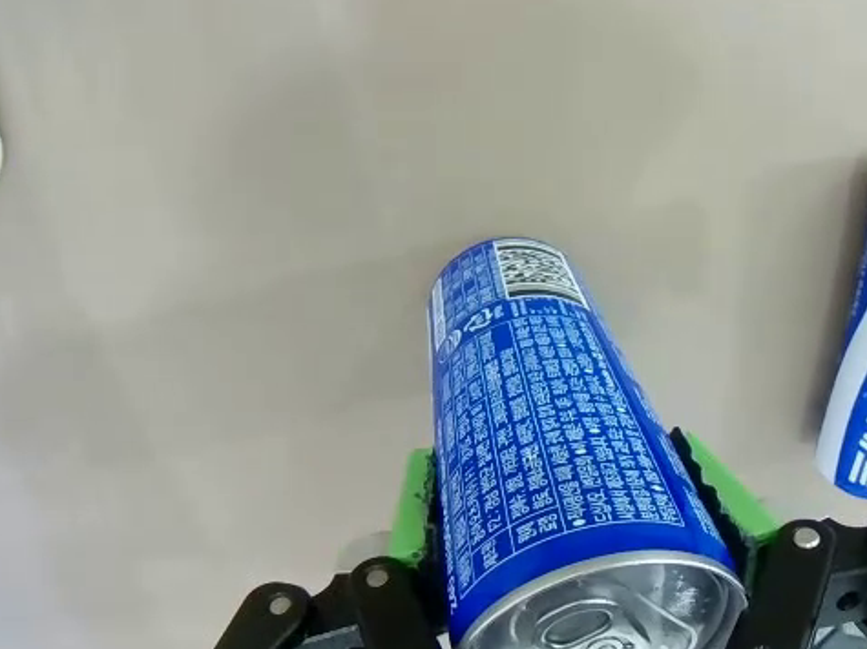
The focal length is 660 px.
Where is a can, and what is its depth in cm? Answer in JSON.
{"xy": [590, 567], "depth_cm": 9.2}
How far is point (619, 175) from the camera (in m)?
0.207
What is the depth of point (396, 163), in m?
0.191
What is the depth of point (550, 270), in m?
0.184
